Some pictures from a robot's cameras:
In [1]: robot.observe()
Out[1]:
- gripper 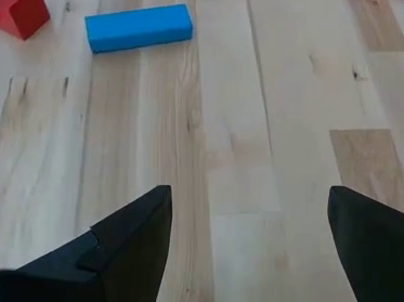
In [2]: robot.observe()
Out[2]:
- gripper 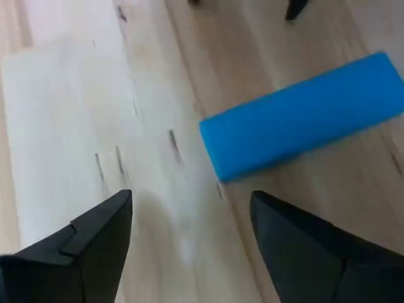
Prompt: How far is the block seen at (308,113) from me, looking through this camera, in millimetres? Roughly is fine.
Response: 107 mm

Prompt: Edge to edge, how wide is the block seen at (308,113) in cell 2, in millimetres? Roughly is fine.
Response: 27 mm

